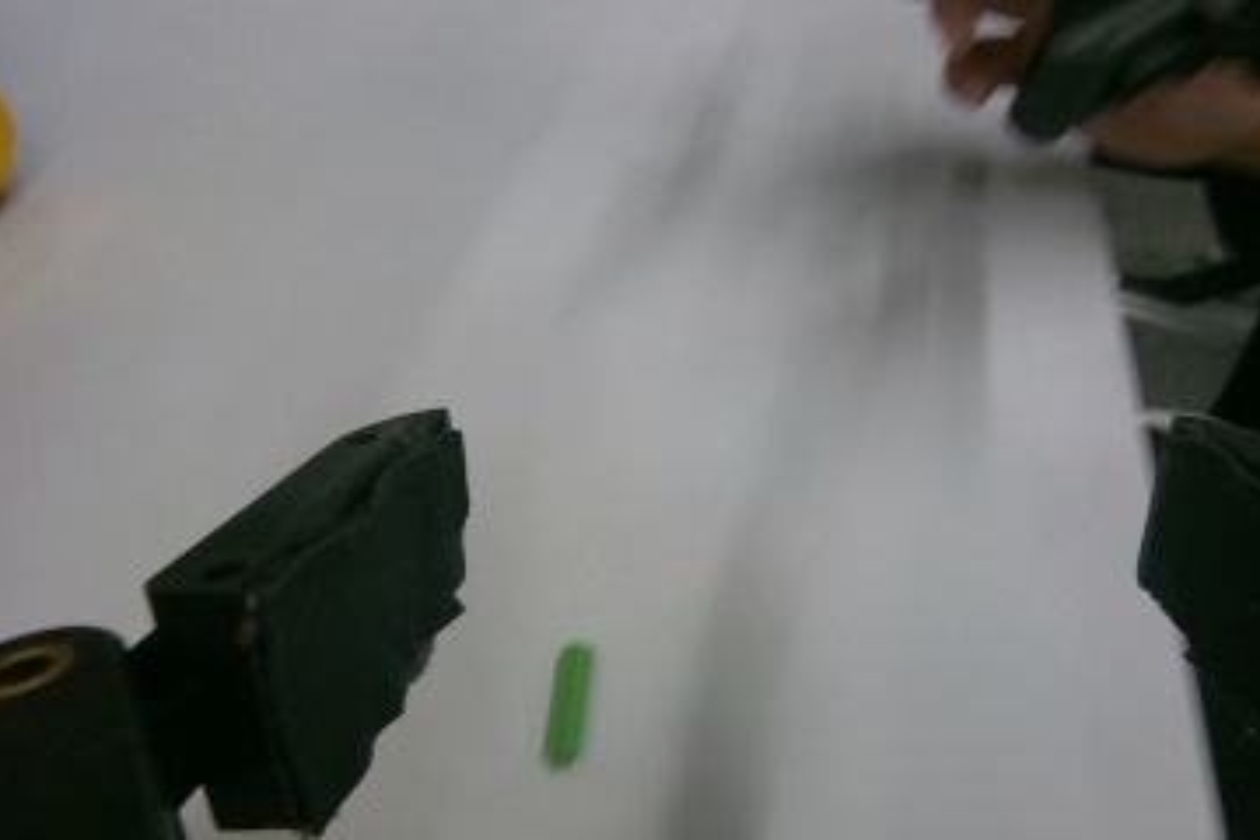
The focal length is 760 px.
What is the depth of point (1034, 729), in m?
0.185
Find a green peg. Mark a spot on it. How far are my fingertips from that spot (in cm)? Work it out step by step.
Where the fingertips would meet: at (796, 471), depth ≈ 11.4 cm
Green peg: at (568, 701), depth ≈ 16.7 cm
Ahead = object depth − fingertip depth = 16.7 − 11.4 = 5.3 cm
Right of the fingertips ≈ -4.5 cm
Down from the fingertips ≈ 5.4 cm
Straight-line distance = √(ahead² + right² + down²) = √(5.3² + (-4.5)² + 5.4²) = 8.8 cm
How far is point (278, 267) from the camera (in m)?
0.226
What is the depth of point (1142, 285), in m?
1.392
